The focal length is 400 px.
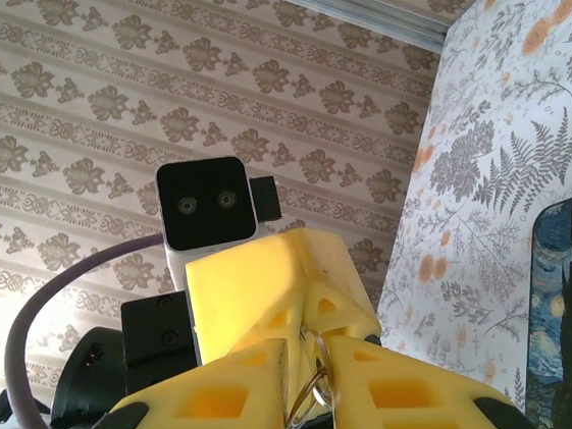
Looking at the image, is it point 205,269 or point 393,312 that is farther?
point 393,312

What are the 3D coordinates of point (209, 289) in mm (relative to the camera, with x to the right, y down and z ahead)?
(-20, 20, 107)

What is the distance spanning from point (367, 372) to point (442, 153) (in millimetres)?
569

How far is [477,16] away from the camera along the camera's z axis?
0.58 m

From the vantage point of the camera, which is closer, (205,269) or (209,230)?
(205,269)

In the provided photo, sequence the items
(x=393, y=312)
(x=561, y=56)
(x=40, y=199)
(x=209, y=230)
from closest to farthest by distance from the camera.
1. (x=209, y=230)
2. (x=561, y=56)
3. (x=393, y=312)
4. (x=40, y=199)

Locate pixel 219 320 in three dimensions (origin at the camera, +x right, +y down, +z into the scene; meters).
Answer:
(-0.017, 0.027, 0.101)

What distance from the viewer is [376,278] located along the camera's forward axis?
76.9 centimetres

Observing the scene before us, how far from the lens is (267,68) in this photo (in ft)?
2.51

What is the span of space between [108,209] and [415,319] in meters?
0.56

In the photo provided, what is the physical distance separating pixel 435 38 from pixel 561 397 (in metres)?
0.74

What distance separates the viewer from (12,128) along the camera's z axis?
0.72 m

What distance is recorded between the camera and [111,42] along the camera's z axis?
0.74 meters

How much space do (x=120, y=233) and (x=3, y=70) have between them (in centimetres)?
36.1

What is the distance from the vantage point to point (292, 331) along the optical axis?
0.320ft

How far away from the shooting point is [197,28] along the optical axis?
75.7 cm

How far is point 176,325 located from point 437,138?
1.833 ft

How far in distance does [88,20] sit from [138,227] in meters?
0.40

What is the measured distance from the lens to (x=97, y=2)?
0.74m

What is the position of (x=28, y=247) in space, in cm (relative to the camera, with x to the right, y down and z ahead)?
(-45.8, 5.8, 72.4)

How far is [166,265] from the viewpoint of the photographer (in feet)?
2.42

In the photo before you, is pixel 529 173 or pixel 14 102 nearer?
pixel 529 173

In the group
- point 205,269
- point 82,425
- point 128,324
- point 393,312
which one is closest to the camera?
point 205,269
